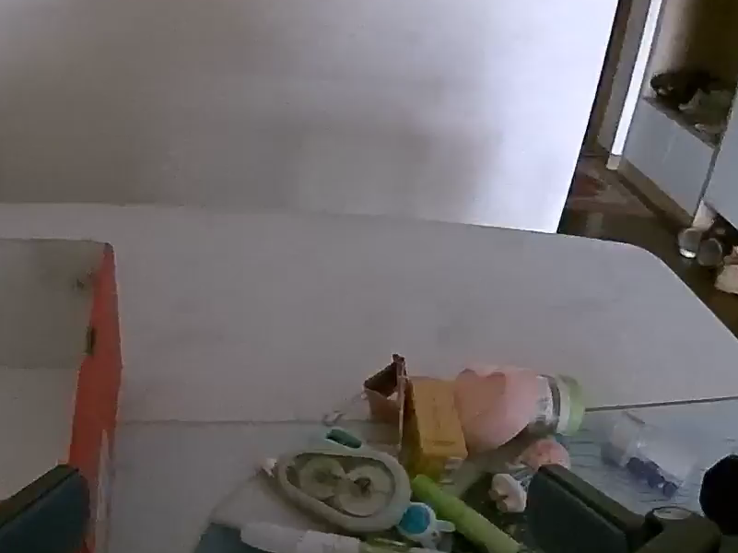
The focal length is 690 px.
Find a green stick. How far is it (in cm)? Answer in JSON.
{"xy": [470, 518], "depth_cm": 39.8}
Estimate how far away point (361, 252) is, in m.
0.667
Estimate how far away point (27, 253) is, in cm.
42.5
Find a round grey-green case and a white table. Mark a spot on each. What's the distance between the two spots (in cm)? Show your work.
Round grey-green case: pixel (345, 486), depth ≈ 39.9 cm
White table: pixel (299, 292), depth ≈ 59.9 cm
Difference in the image plane ≈ 12.1 cm
Depth difference = 59.9 - 39.9 = 20.0 cm
Distance = sqrt(difference in the image plane^2 + depth difference^2) = sqrt(12.1^2 + 20.0^2) = 23.4 cm
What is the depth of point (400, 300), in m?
0.606
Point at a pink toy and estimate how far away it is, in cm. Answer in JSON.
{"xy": [497, 403], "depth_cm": 43.4}
